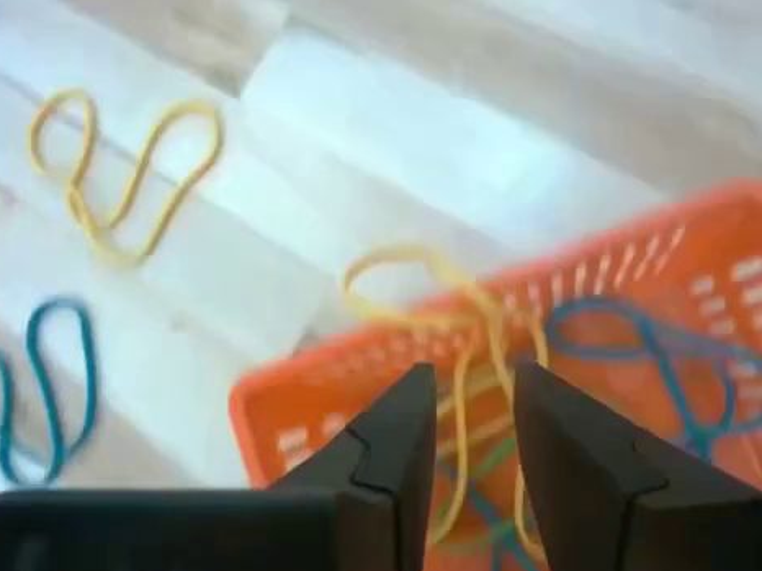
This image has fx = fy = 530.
The orange bin located at column 751, row 305, left of the hand or right of it?
right
What is the remaining forward travel for the fingers to reach the orange bin located at column 751, row 305? A rough figure will do.
52 millimetres
